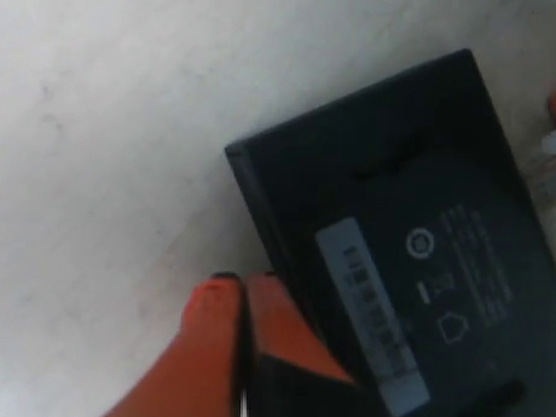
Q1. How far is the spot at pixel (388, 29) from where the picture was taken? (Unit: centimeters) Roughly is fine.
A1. Approximately 14 centimeters.

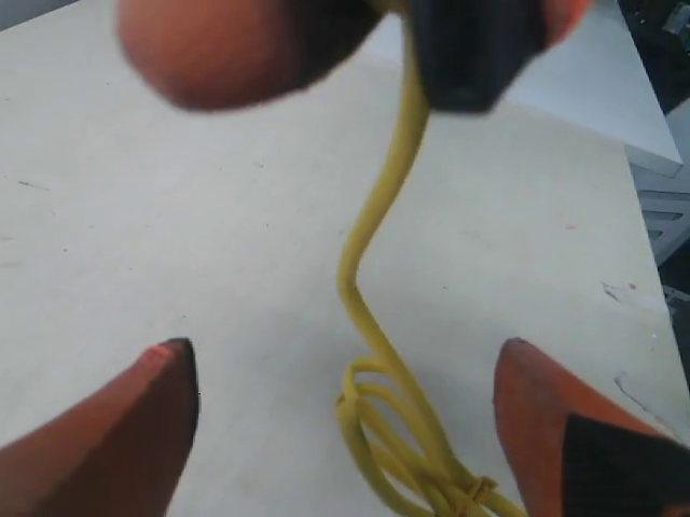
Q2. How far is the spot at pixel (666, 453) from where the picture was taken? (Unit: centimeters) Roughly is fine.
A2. Approximately 7 centimeters.

